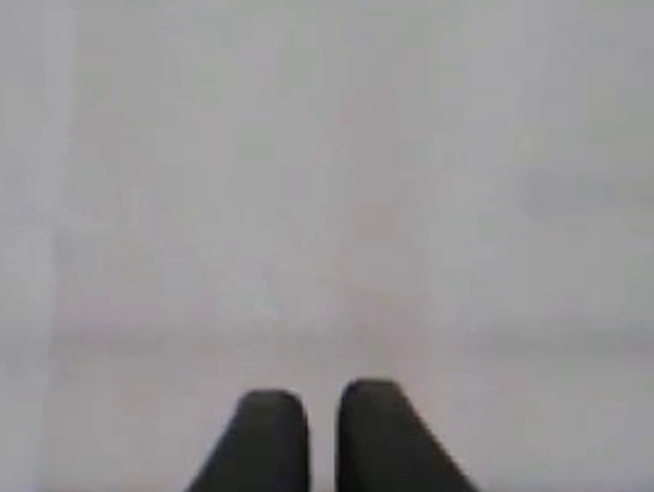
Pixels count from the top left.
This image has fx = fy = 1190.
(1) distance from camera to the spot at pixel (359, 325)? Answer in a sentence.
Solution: I'd say 72.4 cm.
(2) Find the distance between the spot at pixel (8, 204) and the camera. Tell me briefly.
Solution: Maybe 69.3 cm.
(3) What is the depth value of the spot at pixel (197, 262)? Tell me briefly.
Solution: 70.8 cm.
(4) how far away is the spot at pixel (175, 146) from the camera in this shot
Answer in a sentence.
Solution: I'd say 68.7 cm.
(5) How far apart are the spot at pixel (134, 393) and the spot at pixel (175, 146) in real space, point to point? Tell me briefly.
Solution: Roughly 15.8 cm.
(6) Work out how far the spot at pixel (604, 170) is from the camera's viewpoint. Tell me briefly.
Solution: Estimated at 70.2 cm.
